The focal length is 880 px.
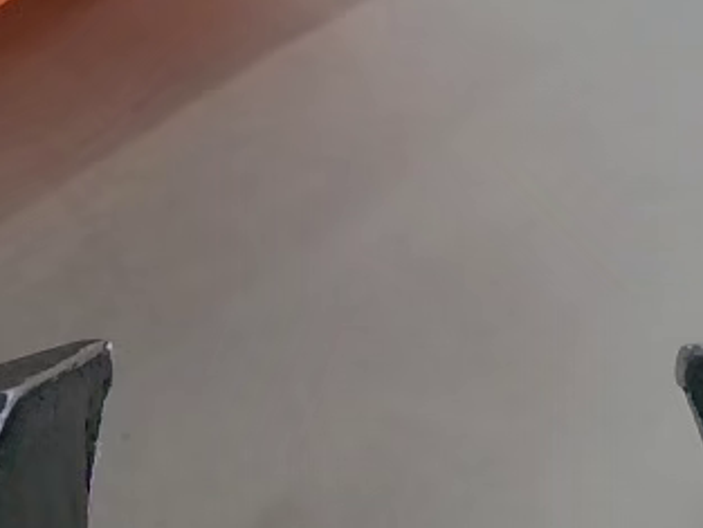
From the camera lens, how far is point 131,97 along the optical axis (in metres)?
0.179

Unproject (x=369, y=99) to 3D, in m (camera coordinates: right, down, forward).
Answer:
(0.004, -0.033, 0.178)

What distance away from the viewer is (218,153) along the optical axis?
0.171m

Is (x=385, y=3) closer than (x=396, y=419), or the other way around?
(x=396, y=419)

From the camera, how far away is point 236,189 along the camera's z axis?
0.166 meters

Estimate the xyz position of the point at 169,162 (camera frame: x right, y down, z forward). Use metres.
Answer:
(-0.035, -0.020, 0.170)

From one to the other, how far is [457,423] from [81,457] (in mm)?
62

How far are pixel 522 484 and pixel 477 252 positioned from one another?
42 millimetres

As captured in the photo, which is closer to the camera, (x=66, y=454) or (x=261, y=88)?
(x=66, y=454)

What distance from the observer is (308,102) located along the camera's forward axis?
17.8cm

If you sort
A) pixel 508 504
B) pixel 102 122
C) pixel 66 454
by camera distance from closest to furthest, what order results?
pixel 66 454 → pixel 508 504 → pixel 102 122

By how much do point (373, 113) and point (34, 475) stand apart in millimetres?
116

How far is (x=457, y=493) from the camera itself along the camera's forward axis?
0.425 feet

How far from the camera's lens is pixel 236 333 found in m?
0.147

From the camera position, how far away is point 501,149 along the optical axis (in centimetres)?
16.8

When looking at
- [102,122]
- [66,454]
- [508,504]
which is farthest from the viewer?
[102,122]

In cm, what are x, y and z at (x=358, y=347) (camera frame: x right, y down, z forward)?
(0.1, 1.4, 14.5)

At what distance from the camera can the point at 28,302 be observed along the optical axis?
0.494 feet

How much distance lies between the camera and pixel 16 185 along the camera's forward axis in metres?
0.166

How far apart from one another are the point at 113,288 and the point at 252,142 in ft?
0.134

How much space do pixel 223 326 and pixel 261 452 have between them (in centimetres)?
2.4

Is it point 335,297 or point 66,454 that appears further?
point 335,297
